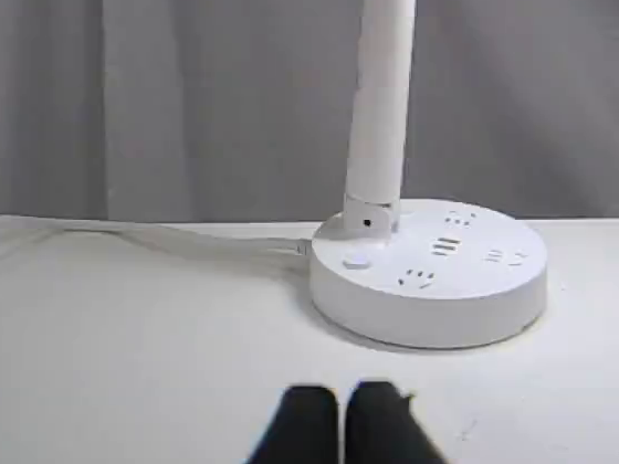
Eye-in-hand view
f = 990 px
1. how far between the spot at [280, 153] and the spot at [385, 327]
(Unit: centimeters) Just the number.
90.0
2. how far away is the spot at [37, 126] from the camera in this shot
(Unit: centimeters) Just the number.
141.7
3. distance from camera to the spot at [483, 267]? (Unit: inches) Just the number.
22.7
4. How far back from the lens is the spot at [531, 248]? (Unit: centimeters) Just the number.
59.9
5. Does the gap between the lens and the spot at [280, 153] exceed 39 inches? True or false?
true
